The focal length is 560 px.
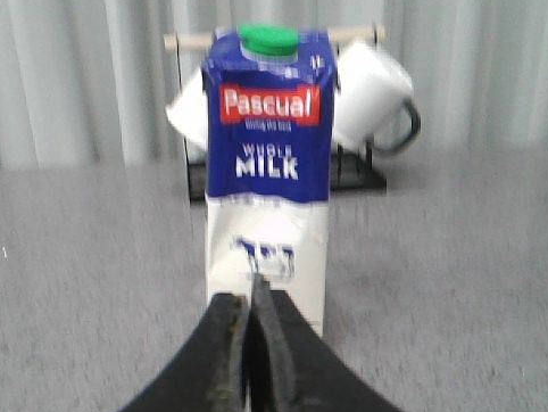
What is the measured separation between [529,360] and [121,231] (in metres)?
0.37

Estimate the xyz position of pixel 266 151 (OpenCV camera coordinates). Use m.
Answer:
(-0.004, -0.030, 0.311)

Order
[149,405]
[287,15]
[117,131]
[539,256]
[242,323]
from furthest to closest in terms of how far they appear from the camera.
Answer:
[117,131]
[287,15]
[539,256]
[242,323]
[149,405]

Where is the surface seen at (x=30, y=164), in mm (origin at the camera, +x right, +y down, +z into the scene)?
(-336, -57, 759)

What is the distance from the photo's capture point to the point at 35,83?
2.355 feet

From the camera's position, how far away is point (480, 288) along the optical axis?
0.45m

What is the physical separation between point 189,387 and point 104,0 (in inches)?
28.52

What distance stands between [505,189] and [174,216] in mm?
373

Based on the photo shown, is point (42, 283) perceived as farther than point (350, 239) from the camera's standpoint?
No

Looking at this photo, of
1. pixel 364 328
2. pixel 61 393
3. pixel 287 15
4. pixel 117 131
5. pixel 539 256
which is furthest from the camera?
pixel 117 131

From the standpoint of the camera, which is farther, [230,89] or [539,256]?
[539,256]

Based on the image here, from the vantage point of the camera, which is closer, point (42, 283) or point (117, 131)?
point (42, 283)

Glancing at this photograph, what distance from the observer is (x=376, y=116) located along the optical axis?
0.59 metres

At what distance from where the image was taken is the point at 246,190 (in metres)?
0.32

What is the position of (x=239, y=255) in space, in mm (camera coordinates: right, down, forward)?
(-21, 29, 331)

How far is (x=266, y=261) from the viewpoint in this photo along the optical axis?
331mm

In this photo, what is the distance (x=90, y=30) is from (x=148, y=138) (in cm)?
15.7

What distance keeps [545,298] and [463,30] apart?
43.7cm

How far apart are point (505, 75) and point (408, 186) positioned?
0.856 feet

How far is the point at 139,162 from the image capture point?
0.77 m

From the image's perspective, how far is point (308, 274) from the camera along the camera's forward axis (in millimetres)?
333

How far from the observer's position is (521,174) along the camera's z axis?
2.286 feet

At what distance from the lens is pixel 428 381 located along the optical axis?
346mm
